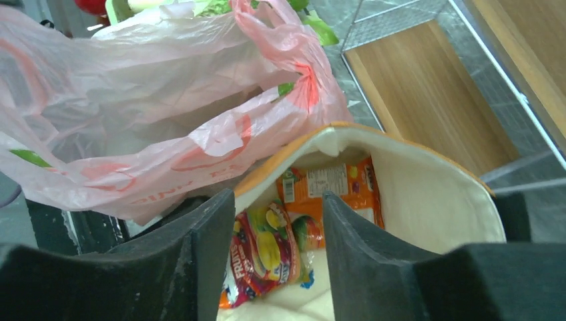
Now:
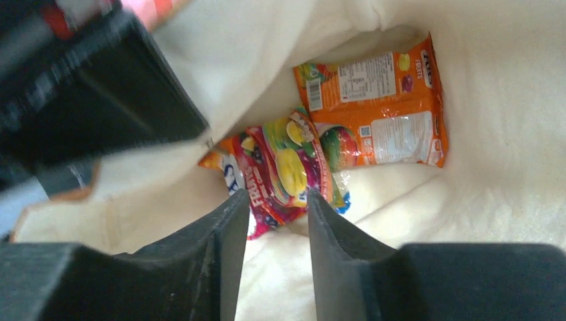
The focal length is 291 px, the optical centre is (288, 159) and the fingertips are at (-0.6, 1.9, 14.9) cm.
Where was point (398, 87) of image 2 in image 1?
[349, 189]
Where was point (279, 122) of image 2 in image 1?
[260, 210]
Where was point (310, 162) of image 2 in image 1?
[283, 243]
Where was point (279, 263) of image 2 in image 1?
out of view
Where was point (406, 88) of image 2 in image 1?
[355, 190]
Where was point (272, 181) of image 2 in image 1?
[253, 257]
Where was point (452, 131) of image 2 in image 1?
[386, 224]
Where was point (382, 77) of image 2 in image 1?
[338, 181]
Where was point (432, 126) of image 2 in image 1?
[374, 219]
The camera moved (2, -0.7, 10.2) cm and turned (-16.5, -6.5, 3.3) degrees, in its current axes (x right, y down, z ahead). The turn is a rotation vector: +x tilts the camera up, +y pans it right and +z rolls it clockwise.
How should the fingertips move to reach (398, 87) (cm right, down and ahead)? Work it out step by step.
Match in image 1: (349, 189)
Lens distortion: small
Corrected for the turn = (349, 189) rotated by (16.5, 6.5, -3.3) degrees = (385, 99)
Parallax in x = 385 - 398 = -13 px
Pixels from centre = 385 - 288 = 97 px
Depth = (focal length · move right - pixels from centre · move ahead) / parallax = (291 · 2 - 97 · 10.2) / (-13) = (582 - 989.4) / (-13) = -407.4 / (-13) = 31.3 cm
Right of the camera = (x - centre x) · depth / focal length = (398 - 288) · 31.3 / 291 = 11.8 cm
Down from the camera = (y - centre y) · depth / focal length = (87 - 159) · 31.3 / 291 = -7.7 cm
From the fingertips = (right, down, depth) - fingertips = (11.8, -7.7, 31.3) - (-0.6, 1.9, 14.9) = (12.4, -9.6, 16.4) cm
If I closed now, would that point be between the fingertips? no
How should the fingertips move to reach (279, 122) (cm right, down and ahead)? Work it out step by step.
Match in image 1: (260, 210)
Lens distortion: small
Corrected for the turn = (260, 210) rotated by (16.5, 6.5, -3.3) degrees = (294, 126)
Parallax in x = 294 - 279 = 15 px
Pixels from centre = 294 - 288 = 6 px
Depth = (focal length · move right - pixels from centre · move ahead) / parallax = (291 · 2 - 6 · 10.2) / 15 = (582 - 61.2) / 15 = 520.8 / 15 = 34.7 cm
Right of the camera = (x - centre x) · depth / focal length = (279 - 288) · 34.7 / 291 = -1.1 cm
Down from the camera = (y - centre y) · depth / focal length = (122 - 159) · 34.7 / 291 = -4.4 cm
From the fingertips = (right, down, depth) - fingertips = (-1.1, -4.4, 34.7) - (-0.6, 1.9, 14.9) = (-0.5, -6.3, 19.8) cm
If I closed now, would that point be between the fingertips? no
